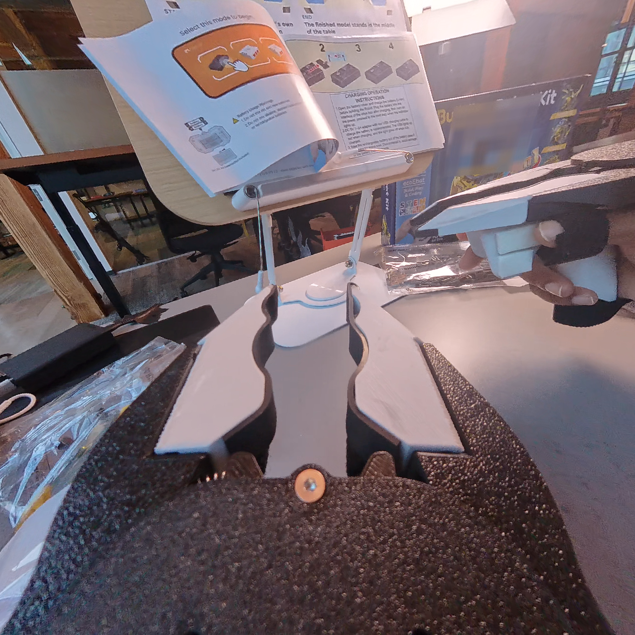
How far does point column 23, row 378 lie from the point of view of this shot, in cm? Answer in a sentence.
Looking through the camera, point column 23, row 378 is about 29.3 cm away.
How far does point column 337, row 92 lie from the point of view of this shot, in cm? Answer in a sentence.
Looking through the camera, point column 337, row 92 is about 28.2 cm away.
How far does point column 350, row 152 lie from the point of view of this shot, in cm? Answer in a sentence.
Looking through the camera, point column 350, row 152 is about 27.6 cm away.
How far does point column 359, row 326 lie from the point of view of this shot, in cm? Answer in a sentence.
Looking through the camera, point column 359, row 326 is about 10.4 cm away.
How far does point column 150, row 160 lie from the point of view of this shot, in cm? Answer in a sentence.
Looking through the camera, point column 150, row 160 is about 22.6 cm away.
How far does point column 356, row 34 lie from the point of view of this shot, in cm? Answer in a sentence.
Looking through the camera, point column 356, row 34 is about 29.4 cm away.
